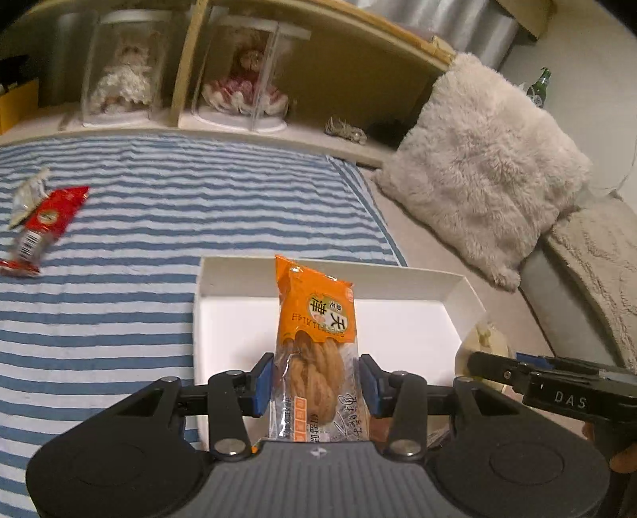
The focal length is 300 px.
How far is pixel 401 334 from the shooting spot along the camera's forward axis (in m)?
0.314

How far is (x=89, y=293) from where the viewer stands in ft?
0.680

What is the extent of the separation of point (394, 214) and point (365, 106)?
16.65 inches

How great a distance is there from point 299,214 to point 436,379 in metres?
0.256

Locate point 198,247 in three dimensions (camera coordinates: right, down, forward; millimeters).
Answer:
(-122, -45, 286)

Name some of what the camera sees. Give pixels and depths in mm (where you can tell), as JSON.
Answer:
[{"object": "fluffy cushion", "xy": [486, 171], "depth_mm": 410}, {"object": "pale wrapper", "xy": [28, 195]}, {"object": "red packet", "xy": [44, 223]}, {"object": "white box", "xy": [450, 287], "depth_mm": 361}, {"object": "blue striped blanket", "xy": [159, 223], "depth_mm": 283}]

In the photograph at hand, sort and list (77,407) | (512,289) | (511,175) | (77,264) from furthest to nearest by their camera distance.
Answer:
(512,289)
(511,175)
(77,264)
(77,407)

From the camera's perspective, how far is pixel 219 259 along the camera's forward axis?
235 millimetres

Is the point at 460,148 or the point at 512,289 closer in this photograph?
the point at 460,148

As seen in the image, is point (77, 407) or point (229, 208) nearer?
point (77, 407)

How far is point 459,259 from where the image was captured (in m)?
0.503

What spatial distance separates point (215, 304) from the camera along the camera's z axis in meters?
0.257

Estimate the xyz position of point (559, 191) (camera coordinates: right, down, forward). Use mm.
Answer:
(444, -184, 389)

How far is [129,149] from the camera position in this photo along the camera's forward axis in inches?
13.05

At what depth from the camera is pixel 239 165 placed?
0.397 meters

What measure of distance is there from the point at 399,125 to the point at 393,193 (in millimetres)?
417

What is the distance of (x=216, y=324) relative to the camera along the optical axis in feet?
0.807

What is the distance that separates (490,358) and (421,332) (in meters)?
0.176
